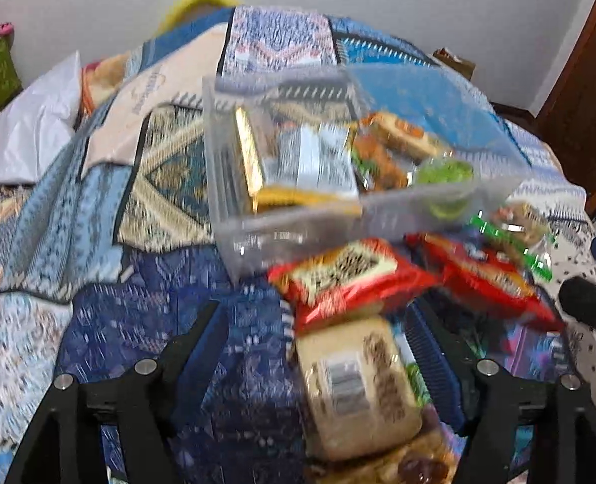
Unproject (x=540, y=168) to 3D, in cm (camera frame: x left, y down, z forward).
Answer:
(-34.8, -10.1, 33.5)

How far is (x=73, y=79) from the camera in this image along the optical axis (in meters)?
0.52

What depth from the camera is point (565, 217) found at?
275mm

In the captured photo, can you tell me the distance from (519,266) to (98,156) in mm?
404

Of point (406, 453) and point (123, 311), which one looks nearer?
point (406, 453)

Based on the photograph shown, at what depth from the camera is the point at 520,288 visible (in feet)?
0.48

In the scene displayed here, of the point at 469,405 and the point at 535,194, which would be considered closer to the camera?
the point at 469,405

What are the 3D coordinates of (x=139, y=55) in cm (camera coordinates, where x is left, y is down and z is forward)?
(33.1, -37.1, 48.4)

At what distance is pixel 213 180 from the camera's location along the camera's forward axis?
173 mm

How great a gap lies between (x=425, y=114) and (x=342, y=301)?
0.29 metres

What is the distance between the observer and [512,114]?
1642 mm

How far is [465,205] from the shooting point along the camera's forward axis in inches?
8.37

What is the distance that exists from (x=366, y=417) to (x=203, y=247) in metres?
0.17

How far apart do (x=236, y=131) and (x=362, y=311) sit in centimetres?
16.9

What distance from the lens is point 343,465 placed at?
124mm

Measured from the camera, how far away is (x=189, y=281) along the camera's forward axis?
0.712ft

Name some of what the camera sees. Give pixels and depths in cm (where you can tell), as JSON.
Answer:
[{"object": "clear plastic bin", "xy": [298, 233]}, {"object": "beige packet", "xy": [353, 388], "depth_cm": 14.1}, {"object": "white pillow", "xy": [31, 137]}, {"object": "green jelly cup", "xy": [449, 175]}]

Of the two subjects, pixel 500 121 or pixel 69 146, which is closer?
pixel 69 146
